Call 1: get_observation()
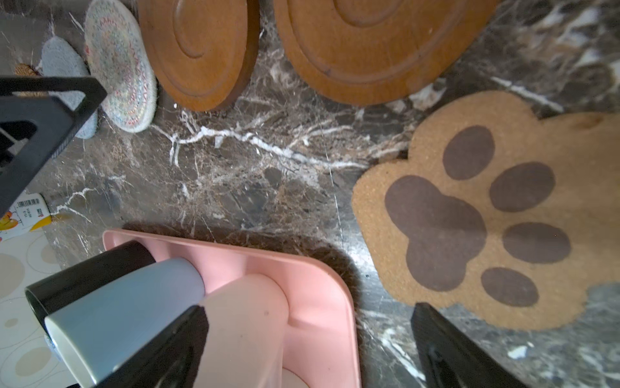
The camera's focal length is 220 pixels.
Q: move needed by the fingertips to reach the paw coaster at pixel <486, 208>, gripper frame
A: right: 90 millimetres, up: 32 millimetres and forward: 31 millimetres
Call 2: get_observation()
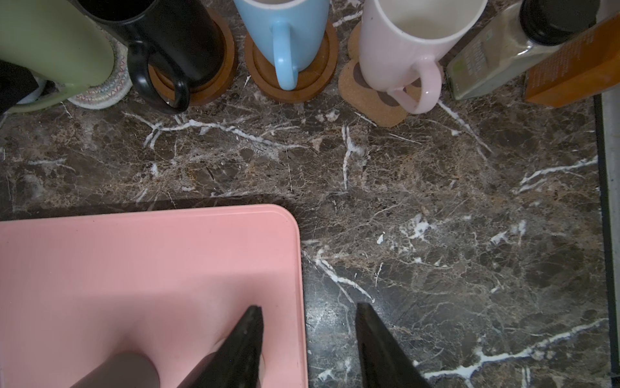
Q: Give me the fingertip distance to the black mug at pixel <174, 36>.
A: approx. 230 millimetres
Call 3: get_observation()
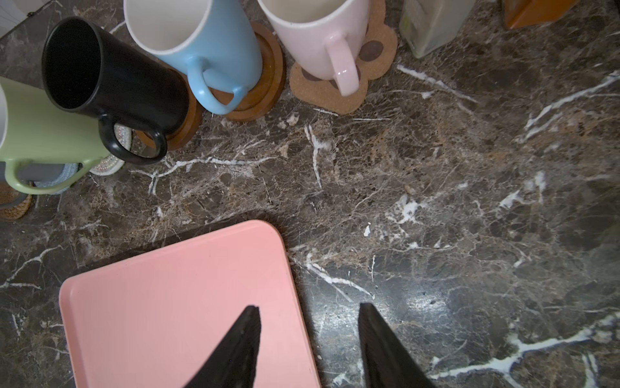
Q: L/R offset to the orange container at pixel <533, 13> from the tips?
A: right: 192 millimetres
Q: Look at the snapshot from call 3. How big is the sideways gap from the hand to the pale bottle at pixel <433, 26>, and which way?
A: right: 103 millimetres
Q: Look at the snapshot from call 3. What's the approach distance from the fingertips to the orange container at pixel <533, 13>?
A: approx. 165 millimetres
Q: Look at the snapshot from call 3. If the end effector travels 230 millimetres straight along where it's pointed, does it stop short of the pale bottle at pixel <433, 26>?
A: no
